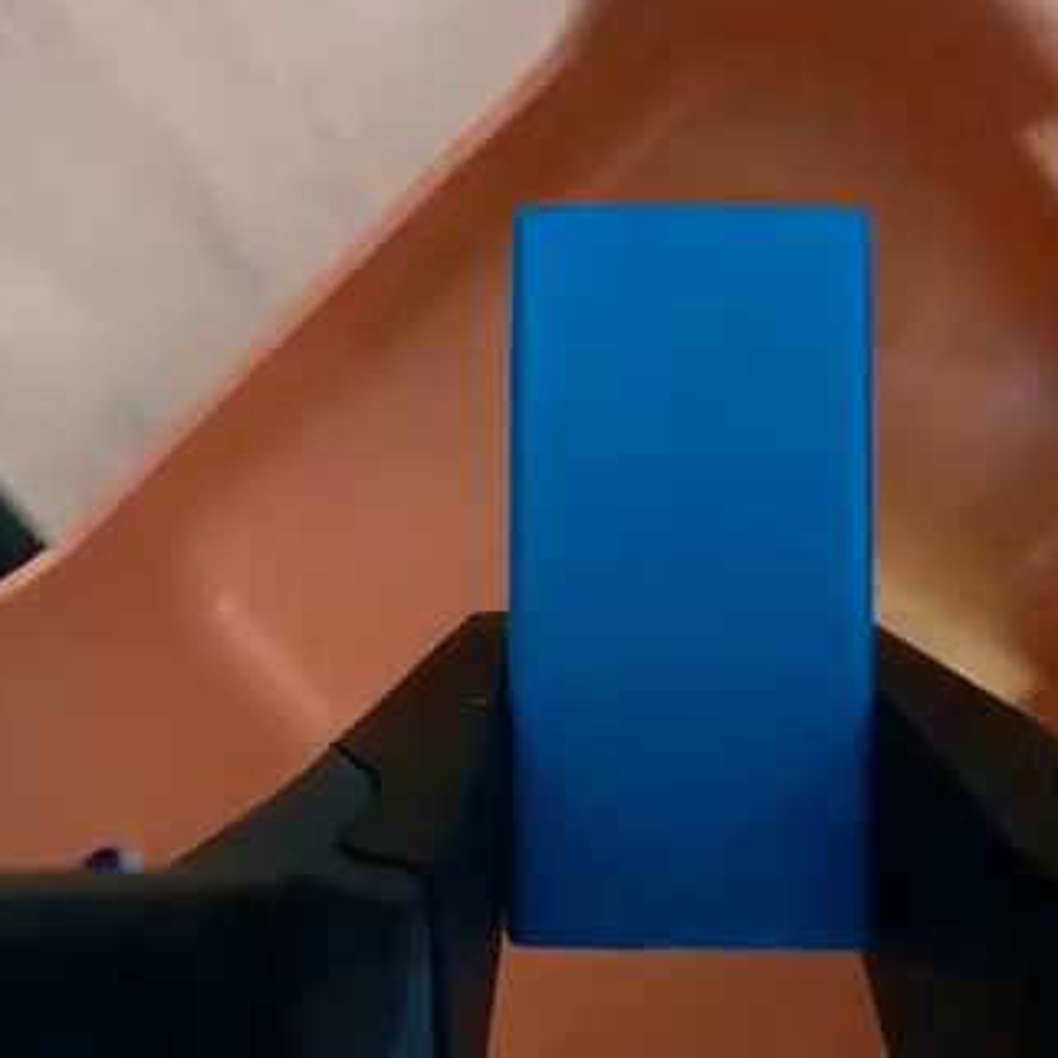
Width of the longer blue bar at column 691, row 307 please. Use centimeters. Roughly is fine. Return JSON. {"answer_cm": 3}
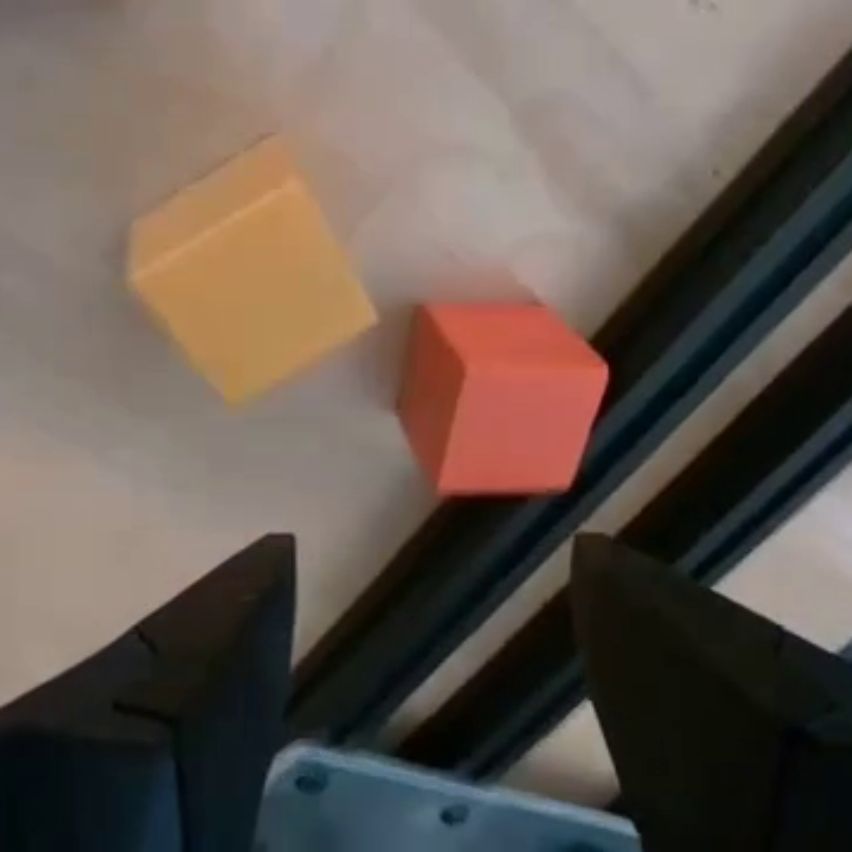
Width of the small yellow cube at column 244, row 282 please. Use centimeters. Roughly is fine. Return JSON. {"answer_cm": 3}
